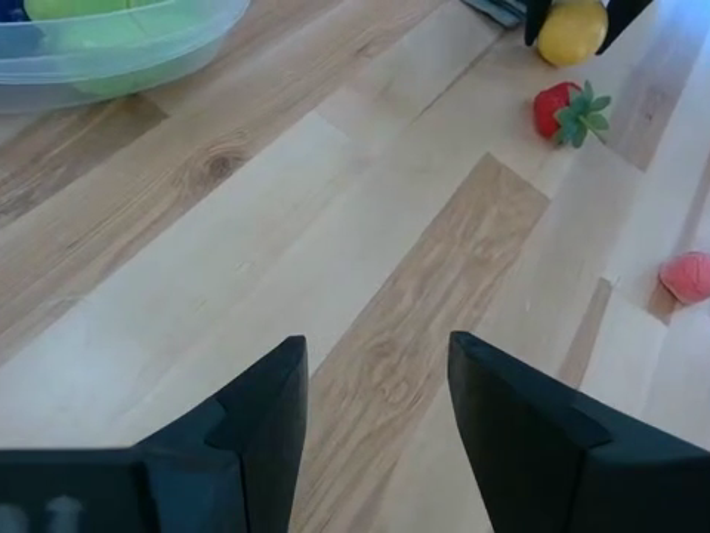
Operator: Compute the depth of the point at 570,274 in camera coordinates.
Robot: 258 mm
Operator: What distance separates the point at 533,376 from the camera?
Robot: 82 mm
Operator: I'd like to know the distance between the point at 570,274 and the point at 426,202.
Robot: 85 mm
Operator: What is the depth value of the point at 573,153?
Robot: 306 mm
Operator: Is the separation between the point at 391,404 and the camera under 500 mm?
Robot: yes
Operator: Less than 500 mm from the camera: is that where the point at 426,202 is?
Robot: yes
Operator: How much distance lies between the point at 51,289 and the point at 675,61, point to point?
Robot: 468 mm
